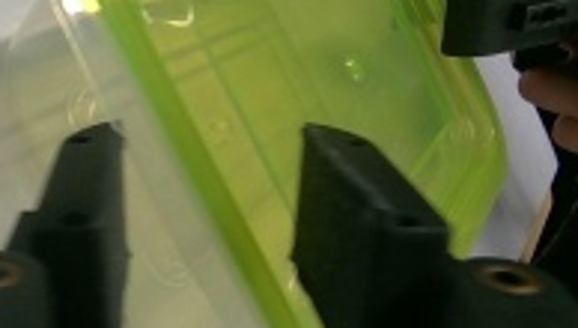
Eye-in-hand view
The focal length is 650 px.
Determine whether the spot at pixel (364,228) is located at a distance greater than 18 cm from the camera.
no
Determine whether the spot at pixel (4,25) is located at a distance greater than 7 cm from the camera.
yes
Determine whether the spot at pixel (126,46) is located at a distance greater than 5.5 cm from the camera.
yes
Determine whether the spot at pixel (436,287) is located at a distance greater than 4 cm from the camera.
yes
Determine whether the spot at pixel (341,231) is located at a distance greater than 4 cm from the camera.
yes
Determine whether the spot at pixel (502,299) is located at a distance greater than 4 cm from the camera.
yes
